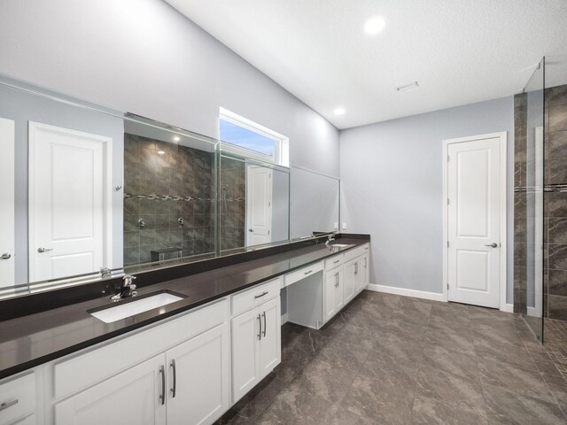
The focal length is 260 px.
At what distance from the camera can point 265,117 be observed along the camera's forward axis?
2.77m

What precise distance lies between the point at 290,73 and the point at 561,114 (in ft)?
10.6

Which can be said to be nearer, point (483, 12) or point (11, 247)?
point (11, 247)

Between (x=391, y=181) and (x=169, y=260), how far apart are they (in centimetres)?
351

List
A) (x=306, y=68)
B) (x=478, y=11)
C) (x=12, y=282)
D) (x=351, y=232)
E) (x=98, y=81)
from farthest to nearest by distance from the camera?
(x=351, y=232) → (x=306, y=68) → (x=478, y=11) → (x=98, y=81) → (x=12, y=282)

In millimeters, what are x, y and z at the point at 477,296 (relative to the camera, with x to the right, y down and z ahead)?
(2641, 1137, 3537)

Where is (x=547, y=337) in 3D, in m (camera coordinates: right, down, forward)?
(2.74, 1.30, 2.70)

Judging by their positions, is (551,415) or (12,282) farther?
(551,415)

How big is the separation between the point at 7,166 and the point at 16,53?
0.55m

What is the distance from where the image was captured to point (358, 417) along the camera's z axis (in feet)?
5.42

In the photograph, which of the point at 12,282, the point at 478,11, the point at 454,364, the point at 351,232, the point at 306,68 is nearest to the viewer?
the point at 12,282

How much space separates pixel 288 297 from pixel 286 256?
1.87 feet

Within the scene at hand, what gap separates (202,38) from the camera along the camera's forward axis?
2088 mm

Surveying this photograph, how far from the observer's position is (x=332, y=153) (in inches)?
170

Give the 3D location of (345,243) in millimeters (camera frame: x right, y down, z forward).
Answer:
(931, 469, 3883)

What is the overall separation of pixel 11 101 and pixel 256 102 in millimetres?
1857

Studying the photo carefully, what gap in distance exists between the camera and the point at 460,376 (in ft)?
6.76

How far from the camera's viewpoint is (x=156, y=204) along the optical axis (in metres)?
1.78

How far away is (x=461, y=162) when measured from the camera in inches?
143

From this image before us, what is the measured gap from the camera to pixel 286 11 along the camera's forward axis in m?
1.90

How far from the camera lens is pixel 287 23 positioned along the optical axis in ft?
6.59

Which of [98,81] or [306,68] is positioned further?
[306,68]

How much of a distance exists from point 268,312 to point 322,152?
276 centimetres
